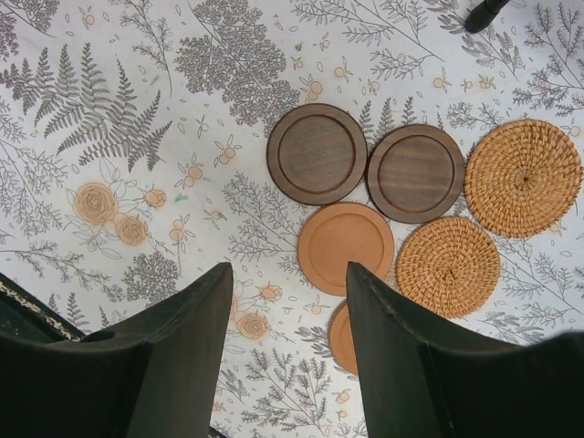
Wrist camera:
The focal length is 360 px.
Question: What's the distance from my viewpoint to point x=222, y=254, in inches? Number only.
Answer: 13.4

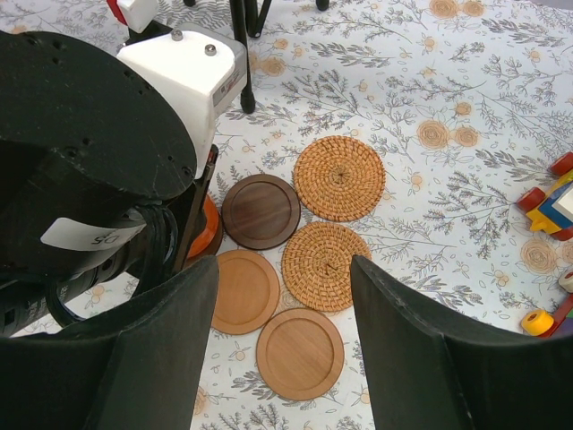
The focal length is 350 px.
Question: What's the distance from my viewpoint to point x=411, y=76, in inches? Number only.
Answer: 17.9

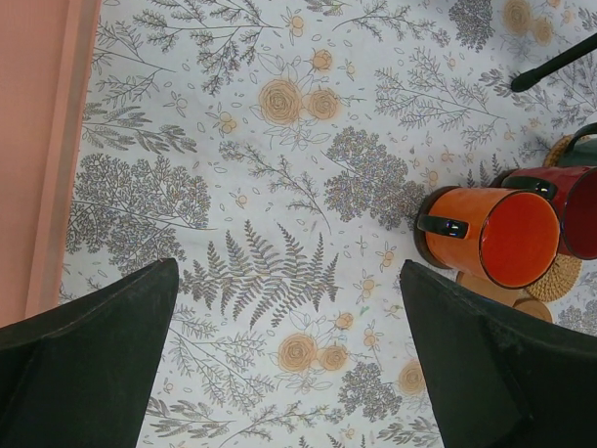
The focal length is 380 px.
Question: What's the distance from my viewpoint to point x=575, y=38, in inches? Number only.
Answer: 17.6

